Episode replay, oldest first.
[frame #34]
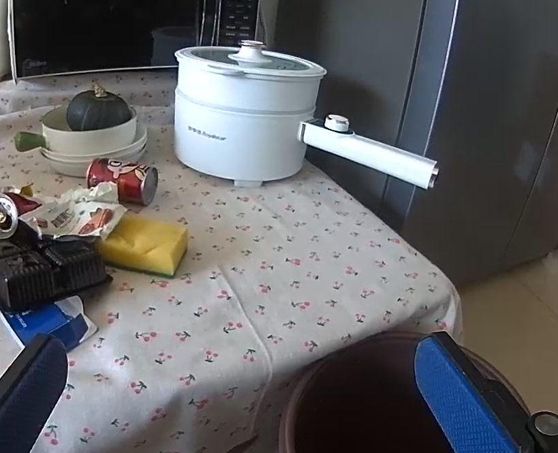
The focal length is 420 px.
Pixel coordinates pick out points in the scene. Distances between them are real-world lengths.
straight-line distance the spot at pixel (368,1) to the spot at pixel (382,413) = 67.8 centimeters
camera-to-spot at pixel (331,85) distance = 84.2 centimeters
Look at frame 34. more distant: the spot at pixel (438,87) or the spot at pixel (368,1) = the spot at pixel (368,1)
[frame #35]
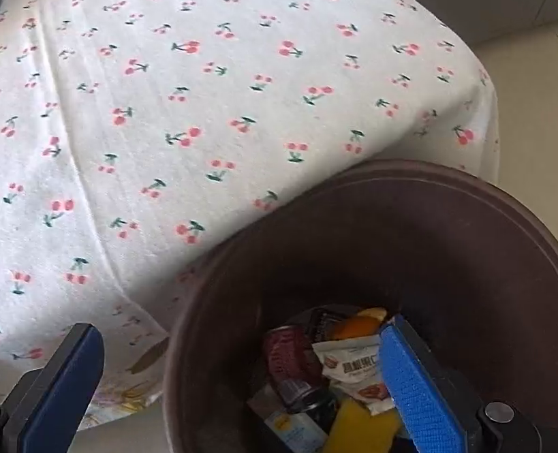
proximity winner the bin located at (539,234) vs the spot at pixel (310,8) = the bin located at (539,234)
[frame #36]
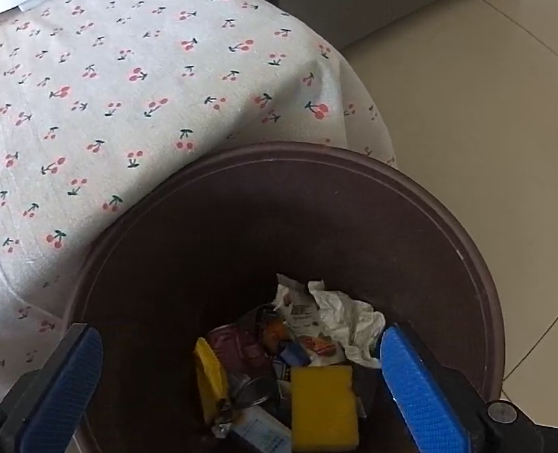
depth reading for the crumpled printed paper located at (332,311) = 38.2 centimeters
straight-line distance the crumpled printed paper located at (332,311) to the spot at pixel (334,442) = 12.5 centimeters
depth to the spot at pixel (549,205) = 54.8 centimeters
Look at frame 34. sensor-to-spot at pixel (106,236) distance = 40.9 centimeters
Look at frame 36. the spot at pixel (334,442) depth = 35.1 centimeters
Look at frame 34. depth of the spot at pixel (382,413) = 48.2 centimeters
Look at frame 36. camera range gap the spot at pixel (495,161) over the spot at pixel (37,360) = 31.8 centimeters
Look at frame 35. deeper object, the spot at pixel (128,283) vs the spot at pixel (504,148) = the spot at pixel (504,148)
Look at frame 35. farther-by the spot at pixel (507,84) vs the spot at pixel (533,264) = 39.7 centimeters
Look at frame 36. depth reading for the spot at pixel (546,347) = 46.7 centimeters
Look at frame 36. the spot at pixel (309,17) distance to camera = 52.8 centimeters
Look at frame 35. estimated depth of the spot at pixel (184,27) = 25.6 centimeters
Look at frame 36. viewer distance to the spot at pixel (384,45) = 68.9 centimeters
